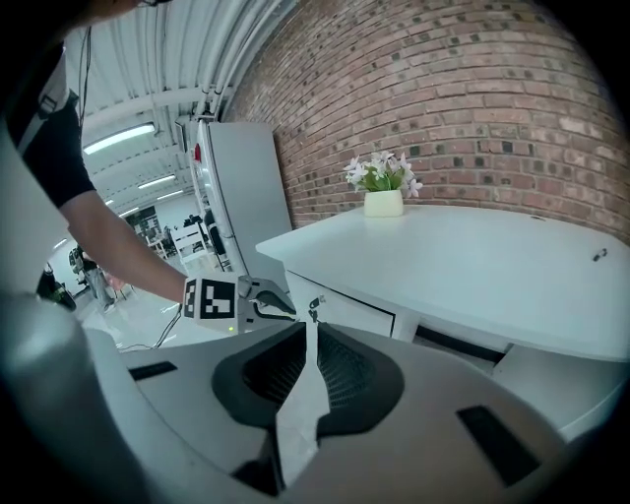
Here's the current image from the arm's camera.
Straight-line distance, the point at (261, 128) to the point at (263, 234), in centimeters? 89.3 cm
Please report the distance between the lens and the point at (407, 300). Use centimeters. 12.7 cm
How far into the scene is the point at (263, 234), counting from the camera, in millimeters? 1175 mm
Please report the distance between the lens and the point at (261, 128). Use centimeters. 98.7 cm
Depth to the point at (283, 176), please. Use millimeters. 1271 mm
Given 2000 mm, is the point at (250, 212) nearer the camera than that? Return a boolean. true
